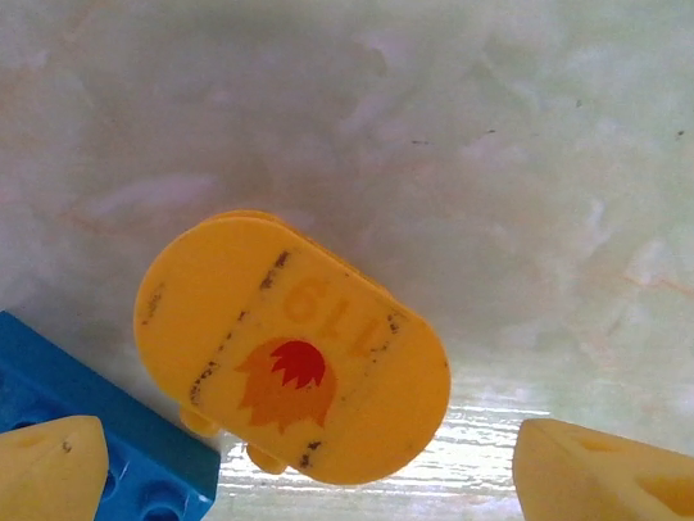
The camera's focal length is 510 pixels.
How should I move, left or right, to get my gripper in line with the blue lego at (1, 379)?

left

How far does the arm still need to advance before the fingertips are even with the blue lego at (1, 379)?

about 0.7 cm

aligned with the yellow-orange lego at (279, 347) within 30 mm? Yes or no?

yes

